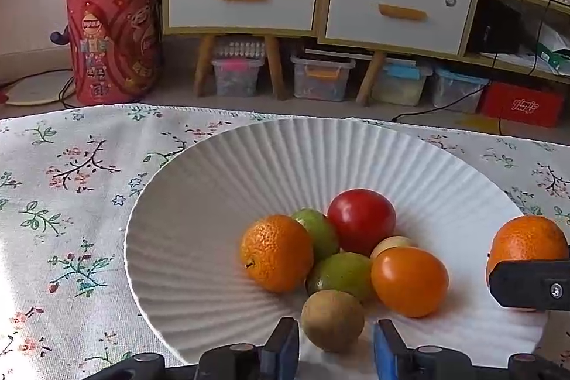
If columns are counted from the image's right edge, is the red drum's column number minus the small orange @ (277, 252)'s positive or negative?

positive

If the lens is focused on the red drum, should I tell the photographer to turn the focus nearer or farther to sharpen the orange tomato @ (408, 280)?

nearer

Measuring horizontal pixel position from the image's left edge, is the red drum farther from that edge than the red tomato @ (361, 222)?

no

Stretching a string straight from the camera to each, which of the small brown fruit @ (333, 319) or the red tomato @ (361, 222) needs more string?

the red tomato

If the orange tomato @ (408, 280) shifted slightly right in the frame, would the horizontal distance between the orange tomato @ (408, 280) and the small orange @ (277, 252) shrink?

no

